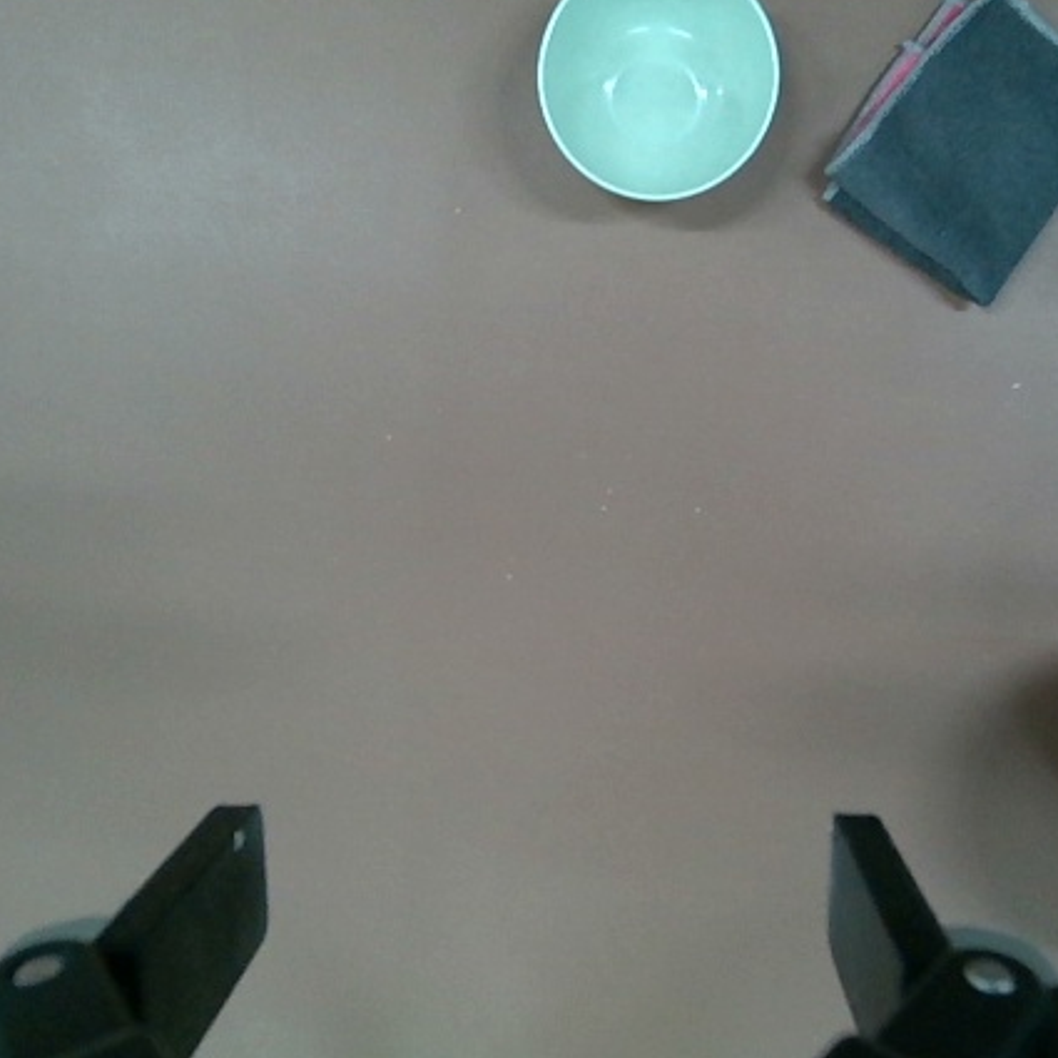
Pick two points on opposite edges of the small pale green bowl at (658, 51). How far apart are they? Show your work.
Real span ≈ 12.1 cm
Edge pixels: (538, 74), (777, 74)
Apparent span = 777 − 538 = 239 px
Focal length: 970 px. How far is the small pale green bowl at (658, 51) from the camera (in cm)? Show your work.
Distance = focal length × real span / apparent span = 970 × 12.1 / 239 = 49.1 cm
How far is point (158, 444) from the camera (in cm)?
56.6
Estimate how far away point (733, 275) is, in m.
0.549
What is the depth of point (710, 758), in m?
0.596
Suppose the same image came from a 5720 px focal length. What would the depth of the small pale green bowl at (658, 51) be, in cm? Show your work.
Distance = focal length × real span / apparent span = 5720 × 12.1 / 239 = 289.6 cm
